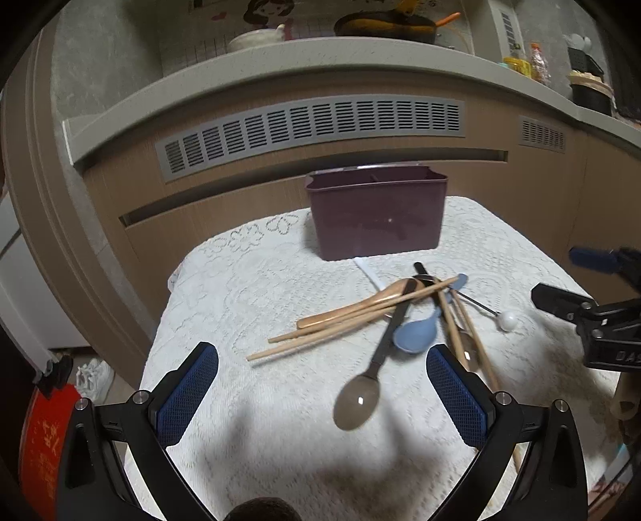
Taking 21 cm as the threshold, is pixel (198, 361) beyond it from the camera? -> no
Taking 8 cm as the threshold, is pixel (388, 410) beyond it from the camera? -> yes
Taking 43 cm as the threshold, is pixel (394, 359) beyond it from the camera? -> no
